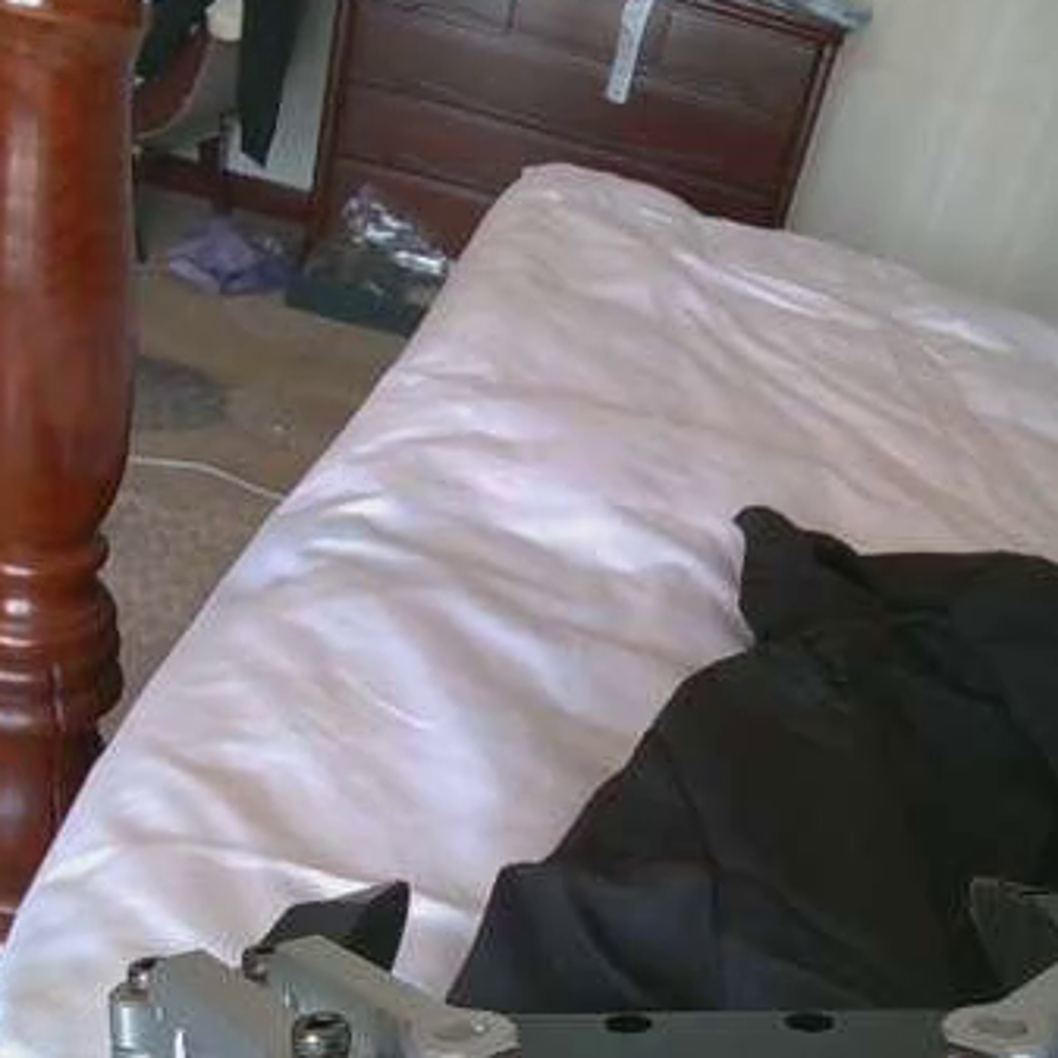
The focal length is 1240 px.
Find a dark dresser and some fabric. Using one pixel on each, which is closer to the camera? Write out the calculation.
Dark dresser: pixel (478, 26), depth: about 285.6 cm
Fabric: pixel (450, 635), depth: about 54.1 cm
Depths: 54.1 < 285.6
Closer: fabric
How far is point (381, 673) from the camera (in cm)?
50.4
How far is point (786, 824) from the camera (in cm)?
40.5
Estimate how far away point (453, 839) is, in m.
0.428
